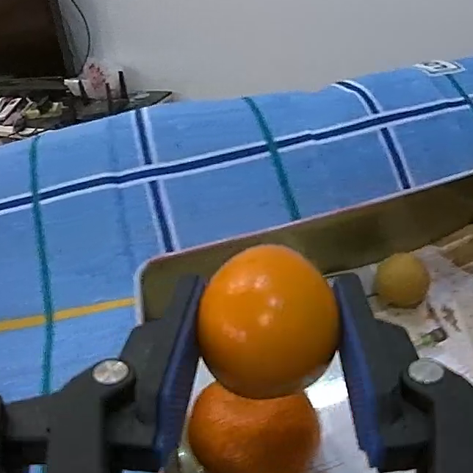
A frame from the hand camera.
How wide must the gripper open to fit around the large orange at pixel 266,326 (inches)? Format: JSON

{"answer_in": 1.3}

Checking: how far is the large orange at pixel 266,326 from my camera right now (inches)? Format: JSON

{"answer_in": 3.7}

